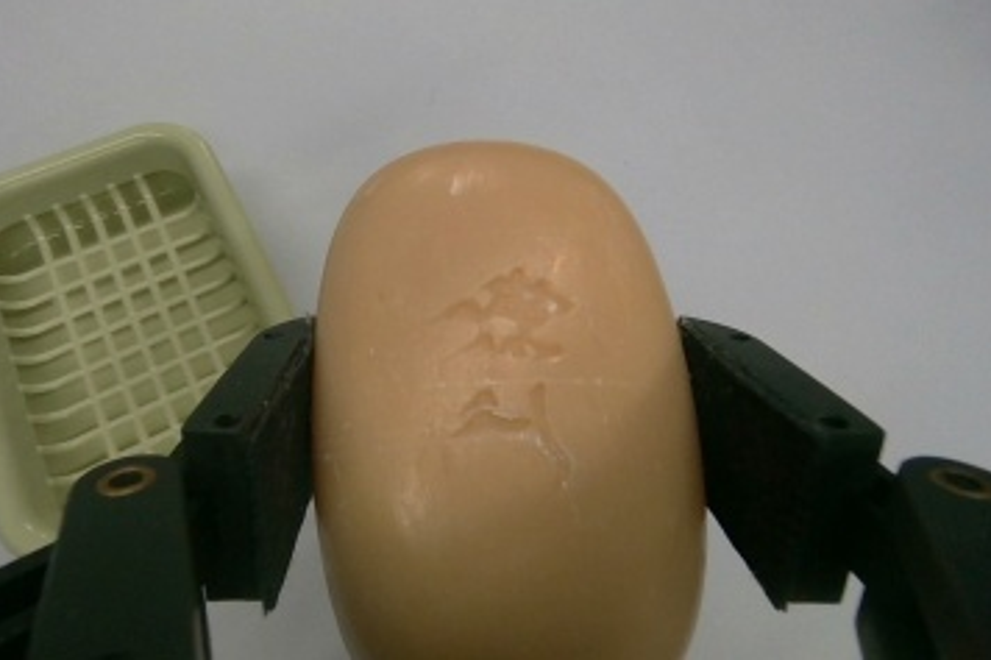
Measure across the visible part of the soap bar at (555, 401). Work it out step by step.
Actual size ≈ 5.1 cm
Endpoints: (315, 401), (688, 401)
Size in the image = 688 - 315 = 373 px
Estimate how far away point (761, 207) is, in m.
0.227
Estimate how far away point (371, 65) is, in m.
0.247
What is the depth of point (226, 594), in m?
0.070
